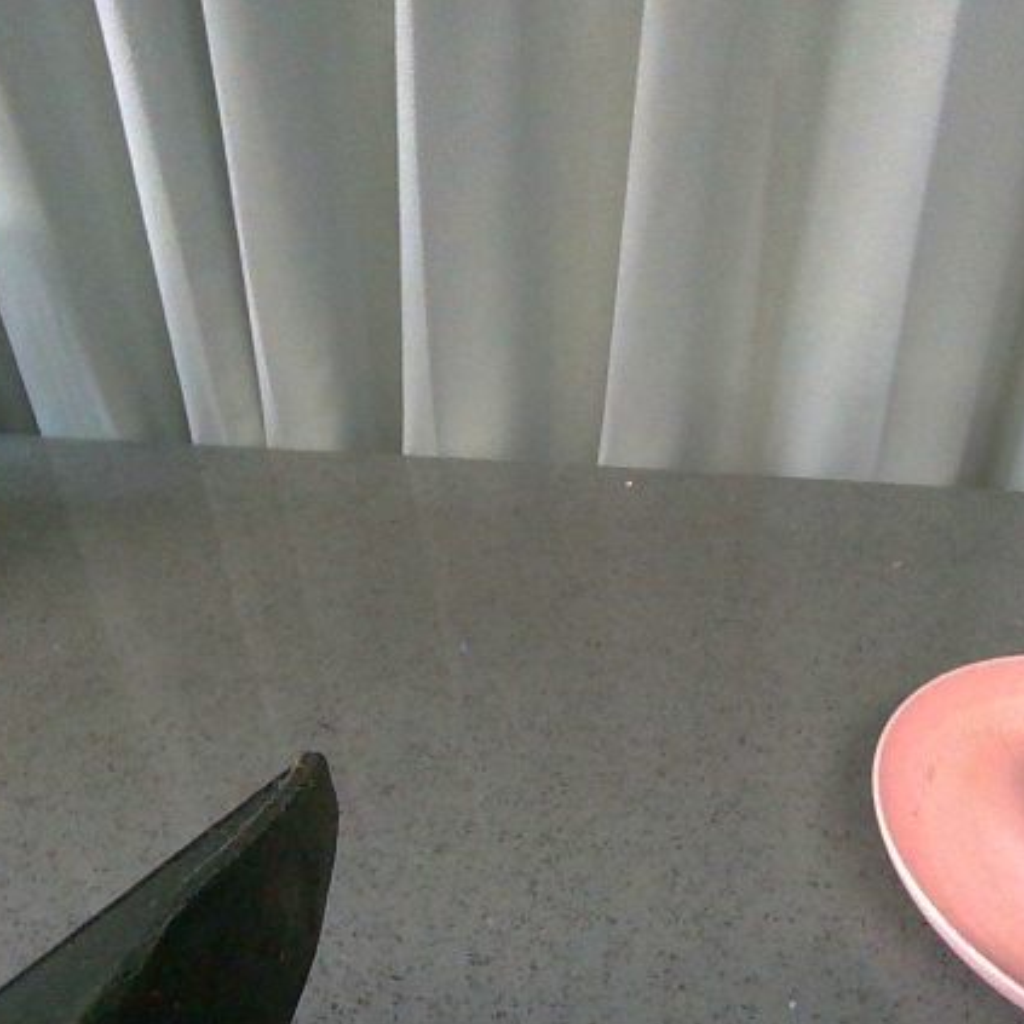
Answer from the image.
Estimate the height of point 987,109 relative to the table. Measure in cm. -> 25.6 cm.
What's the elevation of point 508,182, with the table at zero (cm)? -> 20.9 cm.
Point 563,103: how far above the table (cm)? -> 25.6 cm.
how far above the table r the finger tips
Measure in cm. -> 23.6 cm.
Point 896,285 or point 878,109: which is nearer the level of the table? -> Point 896,285.
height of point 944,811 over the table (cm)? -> 0.0 cm.
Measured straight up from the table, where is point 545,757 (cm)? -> 0.0 cm.
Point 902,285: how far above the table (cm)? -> 15.2 cm.
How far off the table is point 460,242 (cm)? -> 17.3 cm.
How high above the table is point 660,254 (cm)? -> 16.8 cm.
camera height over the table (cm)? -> 30.6 cm.
